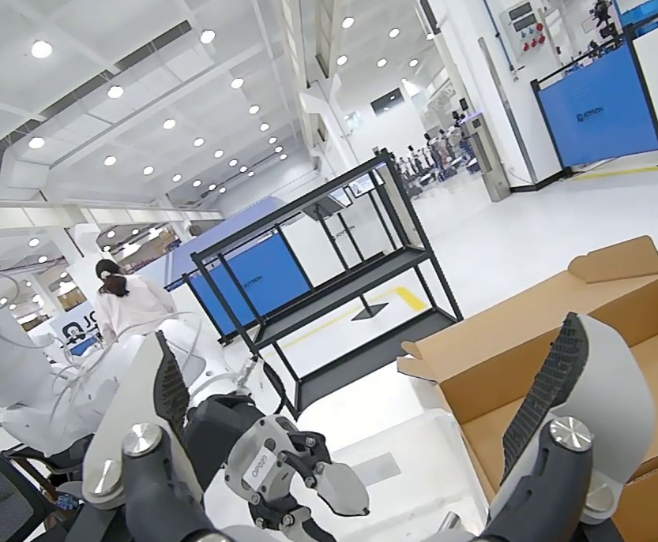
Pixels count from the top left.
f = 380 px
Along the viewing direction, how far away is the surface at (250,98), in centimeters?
about 619 cm
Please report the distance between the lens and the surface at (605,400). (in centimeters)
about 8 cm
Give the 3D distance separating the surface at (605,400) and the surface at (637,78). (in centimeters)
about 420 cm
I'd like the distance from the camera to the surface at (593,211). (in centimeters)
about 289 cm
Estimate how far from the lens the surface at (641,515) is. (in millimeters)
about 227 mm
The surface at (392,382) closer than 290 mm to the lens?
nope
